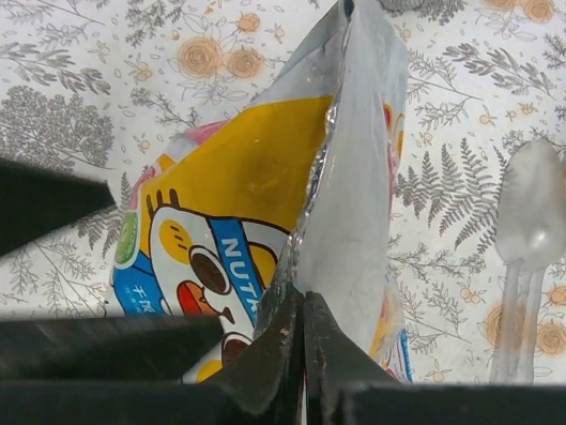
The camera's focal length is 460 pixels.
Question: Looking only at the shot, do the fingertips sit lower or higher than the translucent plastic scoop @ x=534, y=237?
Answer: lower

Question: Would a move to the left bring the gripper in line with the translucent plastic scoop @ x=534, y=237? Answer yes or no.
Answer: no

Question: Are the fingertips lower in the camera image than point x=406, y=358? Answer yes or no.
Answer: no

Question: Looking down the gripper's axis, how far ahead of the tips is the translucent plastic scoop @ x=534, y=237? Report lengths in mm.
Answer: 176 millimetres

